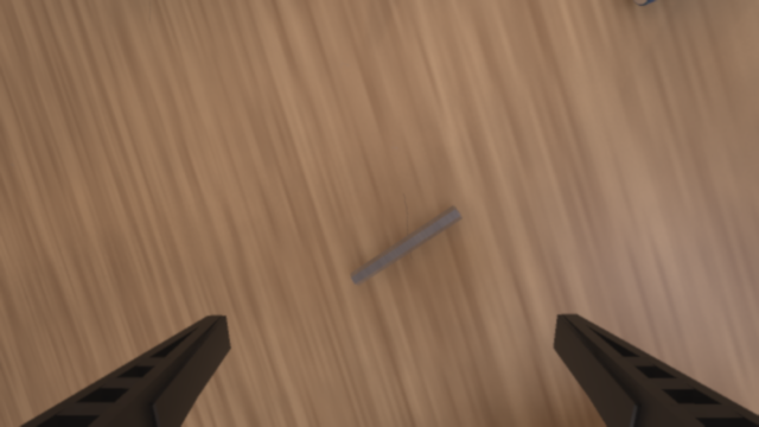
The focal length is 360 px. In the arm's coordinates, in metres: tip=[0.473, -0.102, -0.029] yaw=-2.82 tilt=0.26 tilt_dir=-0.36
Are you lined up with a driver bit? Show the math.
Driver bit: at (406, 244)
Where the gripper would land: (411, 285)
Offset right in the image ~ 0.000 m
Offset up in the image ~ 0.018 m
Image right, in the arm's axes = (cos(yaw), sin(yaw)) = (cos(-2.82), sin(-2.82)) = (-0.949, -0.316)
Image up, in the arm's axes = (-sin(yaw), cos(yaw)) = (0.316, -0.949)
Move = offset right * image right + offset up * image up = 0.000 * (-0.949, -0.316) + 0.018 * (0.316, -0.949) = (0.006, -0.017) m
New position = tip + move = (0.473, -0.102) + (0.006, -0.017) = (0.479, -0.119) m
Length of the move = sqrt(0.006**2 + (-0.017)**2) = 0.018 m
Lined up (within 0.02 m)? 0.018 < 0.02, so yes
